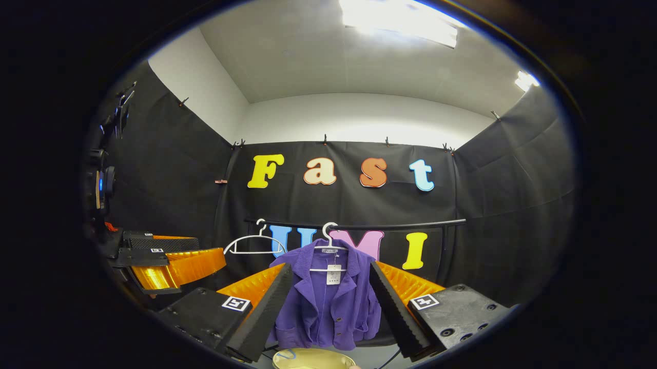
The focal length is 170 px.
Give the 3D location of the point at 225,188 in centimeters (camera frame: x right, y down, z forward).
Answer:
(-81.8, 0.4, 110.3)

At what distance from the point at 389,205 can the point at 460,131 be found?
1.885 m

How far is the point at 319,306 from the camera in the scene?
40.6 cm

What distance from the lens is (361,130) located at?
1.675 meters

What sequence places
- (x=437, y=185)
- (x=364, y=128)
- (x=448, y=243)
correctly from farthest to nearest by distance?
(x=364, y=128) → (x=437, y=185) → (x=448, y=243)

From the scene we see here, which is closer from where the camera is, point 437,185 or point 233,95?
point 437,185

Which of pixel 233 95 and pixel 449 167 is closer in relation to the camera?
pixel 449 167

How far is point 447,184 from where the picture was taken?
1.056 m

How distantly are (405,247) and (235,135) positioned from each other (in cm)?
239.3

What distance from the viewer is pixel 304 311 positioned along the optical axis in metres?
0.389

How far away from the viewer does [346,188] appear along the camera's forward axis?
1088 mm

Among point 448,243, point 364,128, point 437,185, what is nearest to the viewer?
point 448,243

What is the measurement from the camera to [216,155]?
1114 millimetres

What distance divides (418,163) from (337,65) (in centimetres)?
172.0

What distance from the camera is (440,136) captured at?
1.595 metres

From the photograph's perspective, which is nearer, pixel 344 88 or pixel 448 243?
pixel 448 243

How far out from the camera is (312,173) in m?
1.146

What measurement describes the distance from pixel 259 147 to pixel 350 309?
1.399 metres

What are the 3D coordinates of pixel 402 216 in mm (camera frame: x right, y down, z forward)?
(474, 205, 986)

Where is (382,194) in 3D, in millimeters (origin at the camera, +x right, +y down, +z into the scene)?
(354, 46, 1056)

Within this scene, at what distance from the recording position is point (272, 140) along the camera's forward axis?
1.742 metres

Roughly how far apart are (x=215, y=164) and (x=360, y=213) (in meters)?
1.204

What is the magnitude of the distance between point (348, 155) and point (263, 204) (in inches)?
29.22
